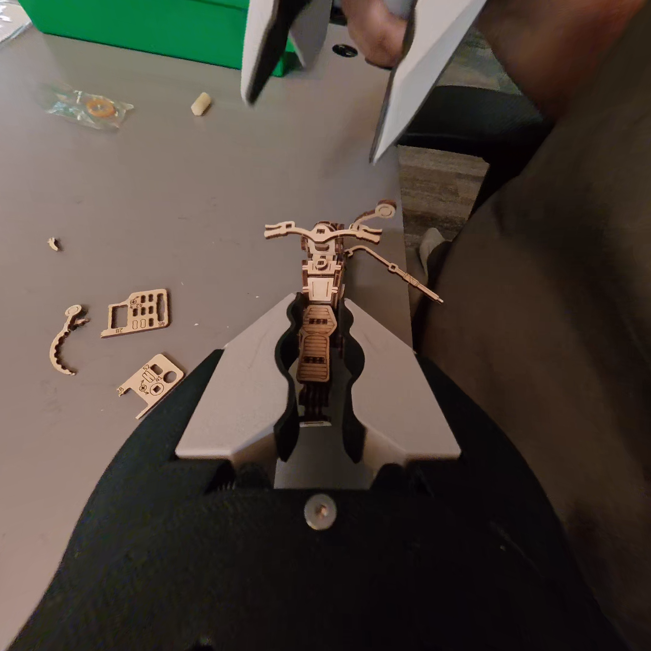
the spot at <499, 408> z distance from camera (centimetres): 16.5
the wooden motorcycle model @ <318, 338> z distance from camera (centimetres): 13.2
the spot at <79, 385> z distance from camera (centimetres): 15.4
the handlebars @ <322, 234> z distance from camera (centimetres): 14.1
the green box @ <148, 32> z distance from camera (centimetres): 28.7
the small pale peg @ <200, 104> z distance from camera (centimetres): 26.5
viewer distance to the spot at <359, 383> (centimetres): 8.3
